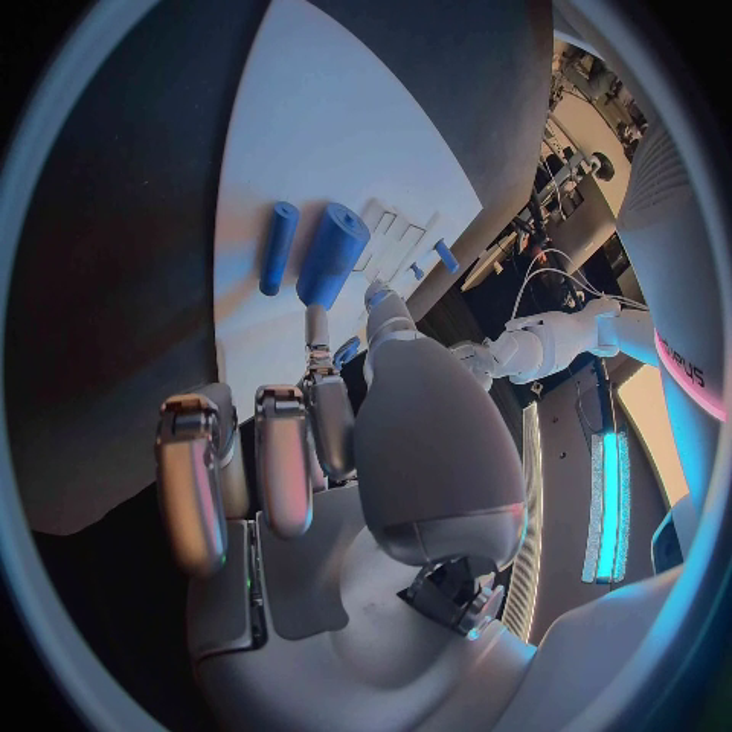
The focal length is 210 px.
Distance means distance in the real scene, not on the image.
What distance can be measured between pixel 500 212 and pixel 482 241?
0.333 ft

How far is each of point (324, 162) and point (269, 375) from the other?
218 millimetres

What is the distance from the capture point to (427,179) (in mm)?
148

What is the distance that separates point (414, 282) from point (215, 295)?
0.317 metres

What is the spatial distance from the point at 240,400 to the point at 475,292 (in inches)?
101.34

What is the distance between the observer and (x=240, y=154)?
2.37 inches

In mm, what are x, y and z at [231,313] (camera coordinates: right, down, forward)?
(-92, -30, 128)

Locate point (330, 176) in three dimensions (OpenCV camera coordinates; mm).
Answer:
(-17, -87, 99)

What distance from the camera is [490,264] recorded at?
160.9 centimetres

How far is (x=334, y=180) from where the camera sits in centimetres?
10.3

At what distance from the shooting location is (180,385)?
0.458ft

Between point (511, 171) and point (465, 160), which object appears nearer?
point (465, 160)

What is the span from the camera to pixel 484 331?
2.256 m

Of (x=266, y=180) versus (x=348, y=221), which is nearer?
(x=266, y=180)

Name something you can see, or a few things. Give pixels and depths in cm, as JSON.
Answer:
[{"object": "thinner blue cylinder", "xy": [279, 246], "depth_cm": 9.9}]

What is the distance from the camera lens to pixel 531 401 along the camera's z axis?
2.463 m

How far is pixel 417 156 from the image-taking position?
120mm
